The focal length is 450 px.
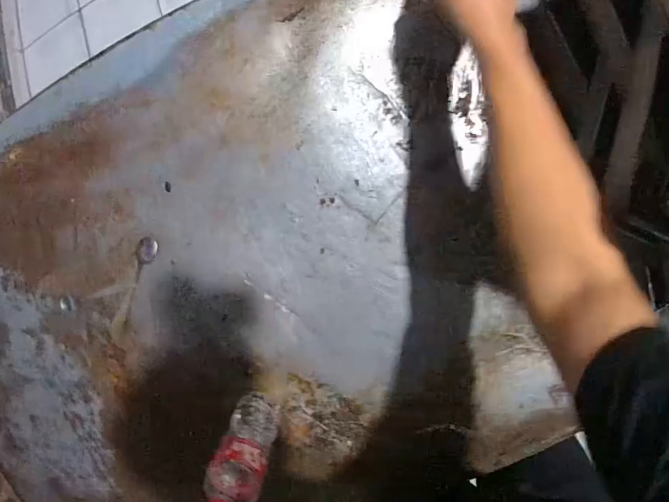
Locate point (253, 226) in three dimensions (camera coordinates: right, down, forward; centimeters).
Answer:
(-10.1, -3.0, 55.1)

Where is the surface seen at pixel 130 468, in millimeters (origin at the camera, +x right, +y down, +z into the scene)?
(-358, 380, 648)

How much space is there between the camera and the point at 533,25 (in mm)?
499

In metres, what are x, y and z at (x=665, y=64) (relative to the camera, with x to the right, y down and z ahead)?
(0.269, -0.148, 0.265)

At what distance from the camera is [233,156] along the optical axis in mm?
537

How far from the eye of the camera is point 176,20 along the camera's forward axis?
1.654ft

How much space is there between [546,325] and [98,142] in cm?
56.7

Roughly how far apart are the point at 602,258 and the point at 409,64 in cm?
34.7

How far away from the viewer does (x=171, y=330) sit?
0.586 meters

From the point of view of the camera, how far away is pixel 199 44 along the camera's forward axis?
0.510m

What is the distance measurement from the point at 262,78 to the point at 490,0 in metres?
0.292

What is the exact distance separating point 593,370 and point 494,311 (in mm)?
329

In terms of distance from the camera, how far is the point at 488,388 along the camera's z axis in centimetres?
58.0

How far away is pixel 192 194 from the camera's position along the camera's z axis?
0.546 metres

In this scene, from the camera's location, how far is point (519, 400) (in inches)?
22.92

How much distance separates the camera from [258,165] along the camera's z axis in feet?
1.761

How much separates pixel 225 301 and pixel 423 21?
1.444 ft

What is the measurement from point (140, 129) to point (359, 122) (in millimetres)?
285
